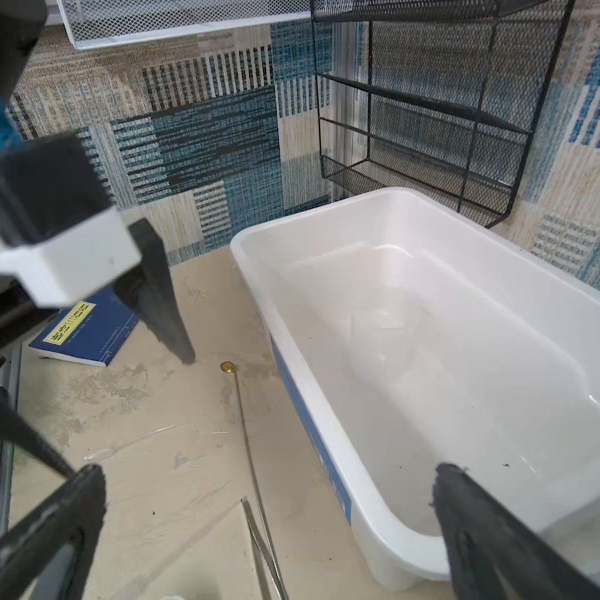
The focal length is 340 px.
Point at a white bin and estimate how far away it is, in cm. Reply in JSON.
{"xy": [450, 353], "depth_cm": 39.9}
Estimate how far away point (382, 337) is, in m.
0.467
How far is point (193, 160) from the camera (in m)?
0.670
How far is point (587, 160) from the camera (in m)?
0.428
